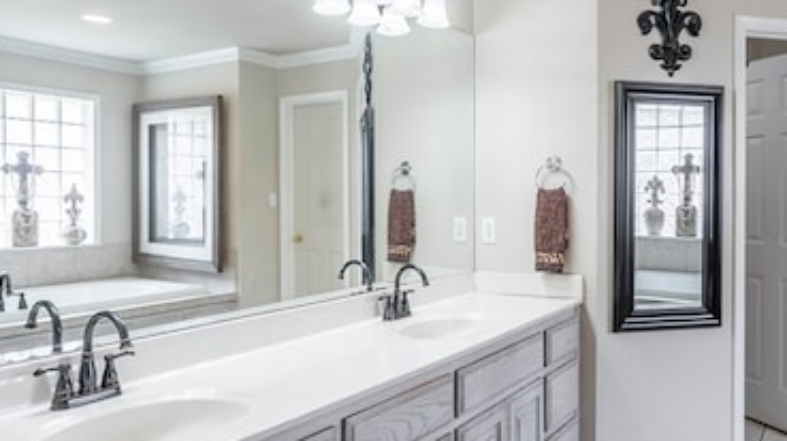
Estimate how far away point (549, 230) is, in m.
2.83
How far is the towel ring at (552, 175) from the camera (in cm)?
288.3
